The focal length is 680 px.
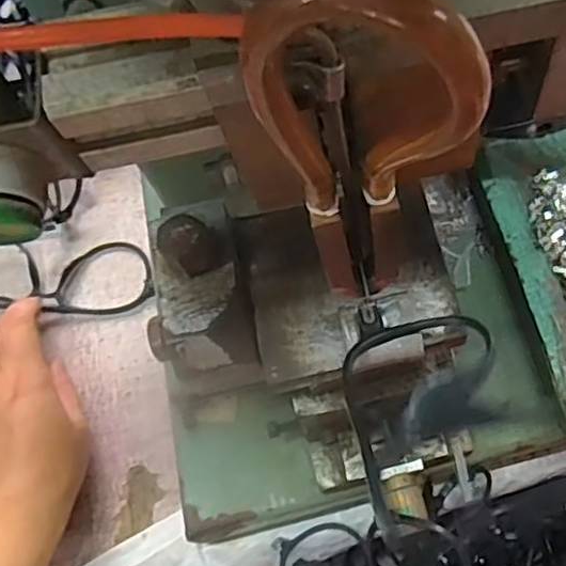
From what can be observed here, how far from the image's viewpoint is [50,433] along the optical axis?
0.40 metres

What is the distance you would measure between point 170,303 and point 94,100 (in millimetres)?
111

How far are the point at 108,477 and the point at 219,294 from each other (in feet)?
0.74

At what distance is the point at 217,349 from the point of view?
0.26 meters

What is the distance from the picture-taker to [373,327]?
0.817ft

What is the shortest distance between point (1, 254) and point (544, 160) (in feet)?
1.24

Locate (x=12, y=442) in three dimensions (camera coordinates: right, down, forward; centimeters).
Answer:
(-14.1, 8.5, 39.5)

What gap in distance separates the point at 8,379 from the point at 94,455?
0.237 ft

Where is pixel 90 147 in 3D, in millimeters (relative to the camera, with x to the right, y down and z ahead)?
(-47, -34, 181)

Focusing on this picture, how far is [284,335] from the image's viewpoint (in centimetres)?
26.1

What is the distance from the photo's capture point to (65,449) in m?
0.40

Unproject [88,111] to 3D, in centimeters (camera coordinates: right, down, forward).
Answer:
(-4.4, -4.0, 16.6)

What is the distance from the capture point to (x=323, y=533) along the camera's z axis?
409 mm

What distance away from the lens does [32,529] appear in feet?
1.23

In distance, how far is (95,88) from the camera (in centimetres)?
16.5

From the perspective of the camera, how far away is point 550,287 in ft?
1.20

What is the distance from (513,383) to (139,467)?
0.768 ft

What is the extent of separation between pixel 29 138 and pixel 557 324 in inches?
11.15
